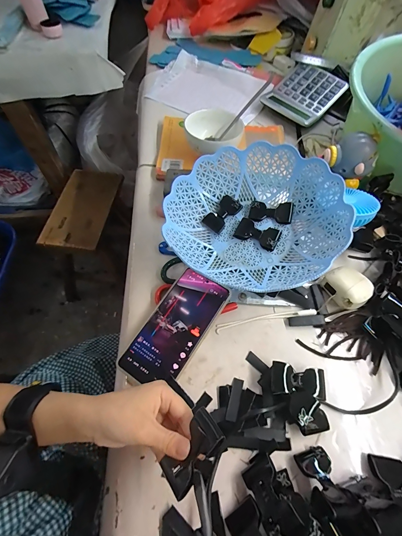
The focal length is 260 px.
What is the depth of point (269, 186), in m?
0.335
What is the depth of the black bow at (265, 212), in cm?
40.4
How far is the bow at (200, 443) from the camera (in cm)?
22.9
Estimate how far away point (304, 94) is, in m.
0.581
